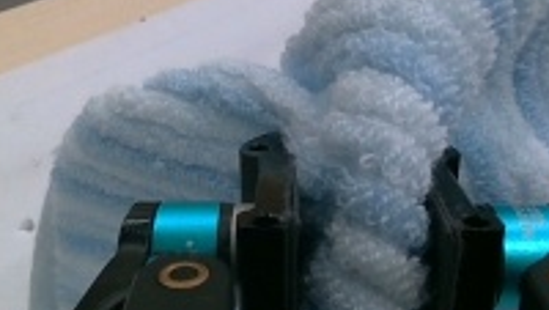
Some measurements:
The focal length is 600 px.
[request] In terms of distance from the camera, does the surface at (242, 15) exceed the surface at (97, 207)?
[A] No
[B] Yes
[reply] [B]
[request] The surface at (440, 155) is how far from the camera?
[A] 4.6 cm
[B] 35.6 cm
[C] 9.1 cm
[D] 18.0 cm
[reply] [C]
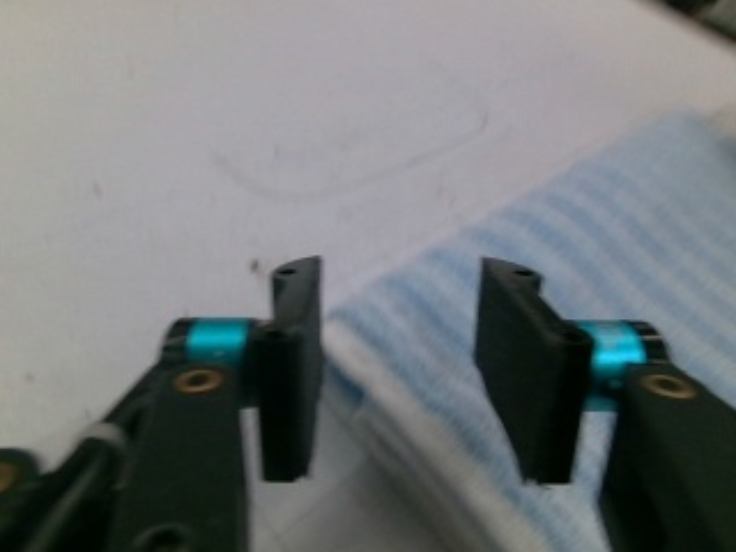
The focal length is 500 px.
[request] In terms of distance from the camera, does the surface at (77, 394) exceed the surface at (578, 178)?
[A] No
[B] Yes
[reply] [A]
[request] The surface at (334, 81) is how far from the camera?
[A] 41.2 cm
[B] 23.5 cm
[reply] [B]
